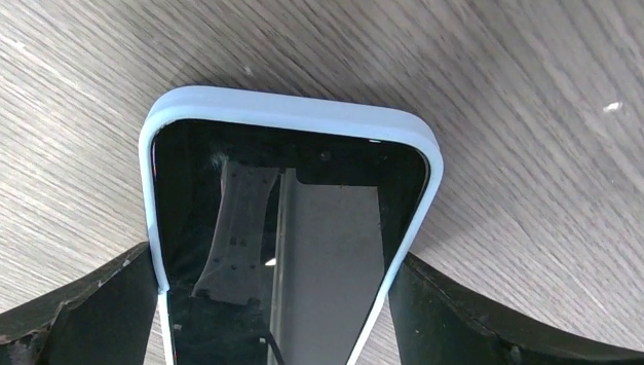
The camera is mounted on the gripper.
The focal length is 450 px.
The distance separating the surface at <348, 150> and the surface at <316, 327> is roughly 75 mm.
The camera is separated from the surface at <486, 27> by 105 mm.
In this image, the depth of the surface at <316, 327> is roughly 152 mm.
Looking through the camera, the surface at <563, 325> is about 185 mm away.
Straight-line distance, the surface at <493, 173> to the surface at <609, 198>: 39 mm.
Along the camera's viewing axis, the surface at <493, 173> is 132 mm out.
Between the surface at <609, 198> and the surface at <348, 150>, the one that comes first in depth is the surface at <348, 150>.
